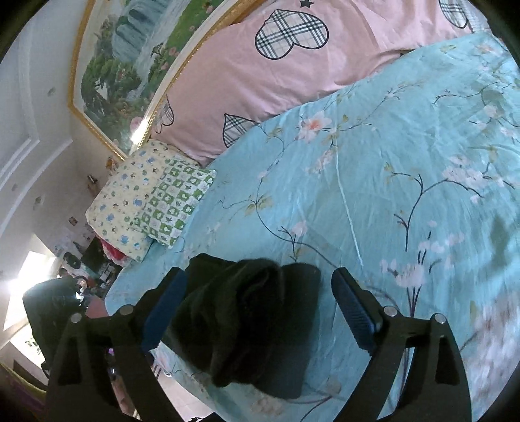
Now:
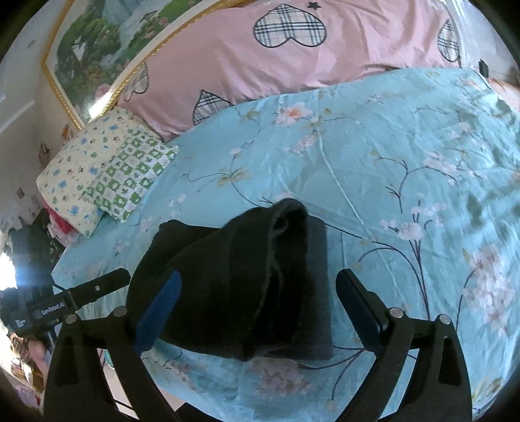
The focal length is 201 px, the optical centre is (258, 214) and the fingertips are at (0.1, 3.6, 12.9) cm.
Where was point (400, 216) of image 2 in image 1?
[404, 255]
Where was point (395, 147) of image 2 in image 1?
[412, 156]
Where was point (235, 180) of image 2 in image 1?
[259, 208]
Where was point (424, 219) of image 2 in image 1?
[431, 259]
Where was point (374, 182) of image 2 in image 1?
[383, 208]
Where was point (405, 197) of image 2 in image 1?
[414, 228]
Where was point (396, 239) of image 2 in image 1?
[393, 285]
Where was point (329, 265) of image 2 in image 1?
[321, 308]
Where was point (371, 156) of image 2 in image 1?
[385, 172]
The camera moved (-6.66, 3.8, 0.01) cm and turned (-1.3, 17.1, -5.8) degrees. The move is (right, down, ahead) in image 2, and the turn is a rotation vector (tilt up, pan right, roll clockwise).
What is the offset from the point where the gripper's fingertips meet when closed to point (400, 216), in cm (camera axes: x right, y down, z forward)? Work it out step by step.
Match in image 1: (404, 255)
Lens distortion: too large to triangulate
Estimated depth ≈ 16.0 cm
Right of the camera ≈ 14.0 cm
Down from the camera ≈ 0.2 cm
From the fingertips = (right, down, depth) - fingertips = (14.0, 0.2, 16.0) - (0.1, 3.6, 12.9) = (13.9, -3.4, 3.1) cm
Would closing now pinch that exact spot? no
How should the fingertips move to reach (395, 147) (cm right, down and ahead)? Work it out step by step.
Match in image 1: (412, 156)
Lens distortion: large, but it has little effect on this depth
Without the rotation = (412, 156) rotated by (1.3, -17.1, 5.8) degrees = (337, 171)
Disparity in x = 337 - 395 = -58 px
Pixels from centre = 337 - 258 = 79 px
Depth = (focal length * move right - pixels from centre * move ahead) / disparity = (201 * (-6.66) - 79 * 0.01) / (-58) = (-1338.66 - 0.79) / (-58) = -1339.45 / (-58) = 23.1 cm
Right of the camera ≈ 20.2 cm
Down from the camera ≈ -9.9 cm
From the fingertips = (right, down, depth) - fingertips = (20.2, -9.9, 23.1) - (0.1, 3.6, 12.9) = (20.1, -13.5, 10.2) cm
Would closing now pinch that exact spot? no
